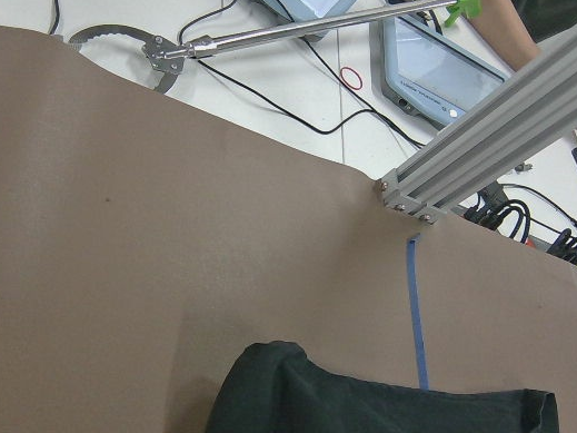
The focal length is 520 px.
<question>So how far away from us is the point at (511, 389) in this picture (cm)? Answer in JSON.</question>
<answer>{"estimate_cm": 48.1}</answer>
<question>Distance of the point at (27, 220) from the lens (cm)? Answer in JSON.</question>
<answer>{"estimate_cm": 31.7}</answer>
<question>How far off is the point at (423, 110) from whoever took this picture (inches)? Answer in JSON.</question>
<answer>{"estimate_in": 31.6}</answer>
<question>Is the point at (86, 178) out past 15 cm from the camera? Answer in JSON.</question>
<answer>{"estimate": true}</answer>
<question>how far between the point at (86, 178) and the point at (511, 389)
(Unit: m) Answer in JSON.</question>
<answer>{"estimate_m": 0.412}</answer>
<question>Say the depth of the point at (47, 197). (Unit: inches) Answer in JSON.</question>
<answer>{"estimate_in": 13.0}</answer>
